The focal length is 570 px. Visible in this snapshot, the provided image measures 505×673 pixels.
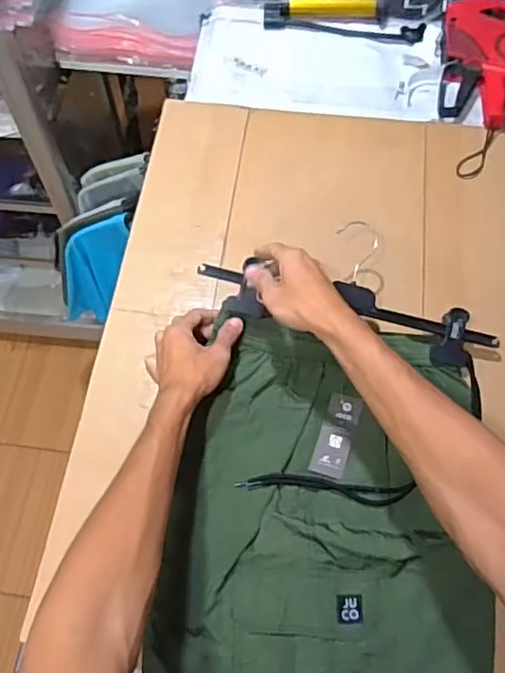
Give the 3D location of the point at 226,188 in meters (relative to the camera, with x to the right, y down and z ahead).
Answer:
(-0.036, -0.197, 0.787)

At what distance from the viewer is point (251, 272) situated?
638 mm

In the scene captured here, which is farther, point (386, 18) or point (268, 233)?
point (386, 18)

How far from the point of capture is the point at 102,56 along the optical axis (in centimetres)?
105.9

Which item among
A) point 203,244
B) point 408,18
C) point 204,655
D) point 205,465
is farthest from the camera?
point 408,18

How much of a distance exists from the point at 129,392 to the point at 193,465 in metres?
0.119

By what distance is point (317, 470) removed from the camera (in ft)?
1.965

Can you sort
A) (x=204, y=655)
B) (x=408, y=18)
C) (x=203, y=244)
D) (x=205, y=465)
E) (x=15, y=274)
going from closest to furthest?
1. (x=204, y=655)
2. (x=205, y=465)
3. (x=203, y=244)
4. (x=408, y=18)
5. (x=15, y=274)

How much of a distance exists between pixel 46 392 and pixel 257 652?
4.297ft

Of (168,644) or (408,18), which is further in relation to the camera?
(408,18)

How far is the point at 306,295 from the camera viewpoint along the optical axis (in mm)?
566

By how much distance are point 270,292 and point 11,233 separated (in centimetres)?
106.5

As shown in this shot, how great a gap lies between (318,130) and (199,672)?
70.1 cm

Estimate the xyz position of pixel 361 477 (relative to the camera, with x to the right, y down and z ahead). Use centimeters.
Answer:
(11.4, 14.9, 59.2)

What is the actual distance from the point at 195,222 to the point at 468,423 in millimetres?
453

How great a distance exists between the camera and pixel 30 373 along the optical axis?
1.732 meters

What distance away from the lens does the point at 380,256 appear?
0.738m

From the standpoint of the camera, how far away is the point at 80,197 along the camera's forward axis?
1.194 metres

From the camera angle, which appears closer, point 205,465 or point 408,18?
point 205,465

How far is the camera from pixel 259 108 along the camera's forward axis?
2.851 feet

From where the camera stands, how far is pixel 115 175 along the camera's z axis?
117.7cm

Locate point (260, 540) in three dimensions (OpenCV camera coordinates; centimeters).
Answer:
(0.8, 20.4, 56.0)

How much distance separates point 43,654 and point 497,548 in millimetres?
309
